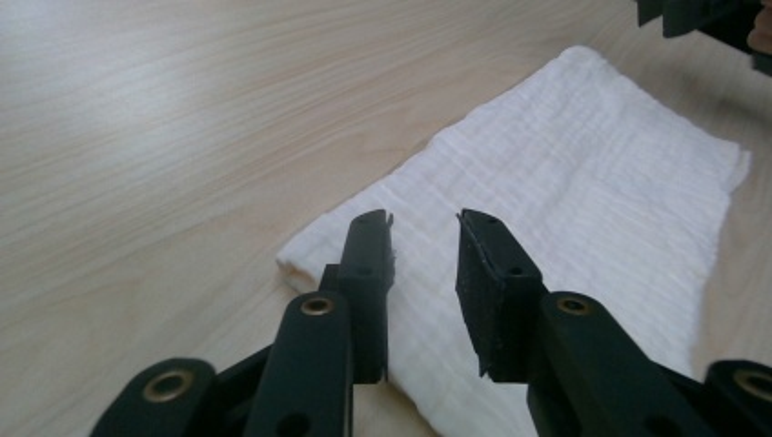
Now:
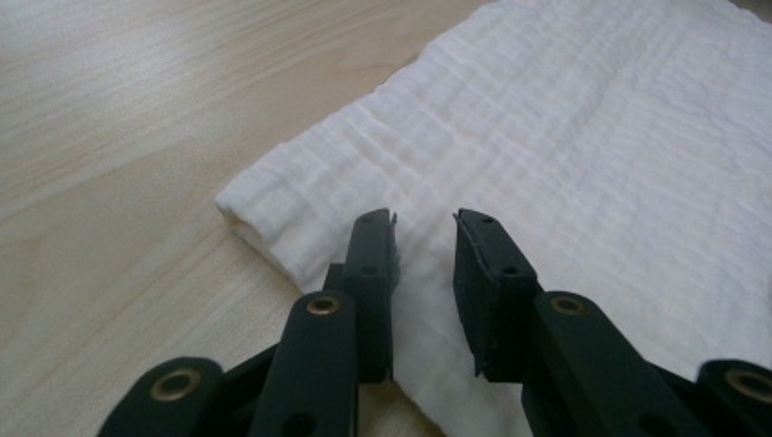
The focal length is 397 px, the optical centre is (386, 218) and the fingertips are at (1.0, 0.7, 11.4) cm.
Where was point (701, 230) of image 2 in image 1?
[639, 295]
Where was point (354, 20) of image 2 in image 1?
[374, 109]
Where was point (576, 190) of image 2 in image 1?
[546, 260]
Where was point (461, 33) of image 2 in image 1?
[461, 129]
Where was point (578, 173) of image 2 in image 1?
[548, 247]
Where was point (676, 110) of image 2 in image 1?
[625, 198]
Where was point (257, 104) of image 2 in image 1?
[299, 178]
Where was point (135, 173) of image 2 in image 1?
[207, 231]
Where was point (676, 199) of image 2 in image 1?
[621, 270]
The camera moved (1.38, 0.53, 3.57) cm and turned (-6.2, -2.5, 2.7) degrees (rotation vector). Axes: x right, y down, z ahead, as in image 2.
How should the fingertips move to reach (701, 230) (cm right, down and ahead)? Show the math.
Same point in image 1: (639, 295)
Lens distortion: small
Without the rotation = (639, 295) rotated by (6.2, 2.5, -2.7) degrees = (663, 240)
Shift in x = 663 − 701 = -38 px
Pixels from centre = 663 − 386 = 277 px
Depth = (focal length × move right − pixels from centre × move ahead) / shift = (397 × 1.38 − 277 × 3.57) / (-38) = (547.86 − 988.89) / (-38) = -441.03 / (-38) = 11.6 cm
Right of the camera = (x − centre x) × depth / focal length = (701 − 386) × 11.6 / 397 = 9.2 cm
Down from the camera = (y − centre y) × depth / focal length = (230 − 218) × 11.6 / 397 = 0.4 cm
Offset = (right, down, depth) − fingertips = (9.2, 0.4, 11.6) − (1.0, 0.7, 11.4) = (8.2, -0.3, 0.2) cm
Would closing now pinch that exact spot? no
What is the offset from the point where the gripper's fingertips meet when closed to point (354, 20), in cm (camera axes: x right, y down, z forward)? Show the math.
Same point in image 1: (374, 109)
Lens distortion: small
Without the rotation = (374, 109) rotated by (6.2, 2.5, -2.7) degrees = (385, 62)
Shift in y = 62 − 20 = 42 px
Pixels from centre = 62 − 218 = -156 px
Depth = (focal length × move down − pixels from centre × move ahead) / shift = (397 × 0.53 − (-156) × 3.57) / 42 = (210.41 − (-556.92)) / 42 = 767.33 / 42 = 18.3 cm
Right of the camera = (x − centre x) × depth / focal length = (354 − 386) × 18.3 / 397 = -1.5 cm
Down from the camera = (y − centre y) × depth / focal length = (20 − 218) × 18.3 / 397 = -9.1 cm
Offset = (right, down, depth) − fingertips = (-1.5, -9.1, 18.3) − (1.0, 0.7, 11.4) = (-2.5, -9.8, 6.9) cm
Would closing now pinch that exact spot? no
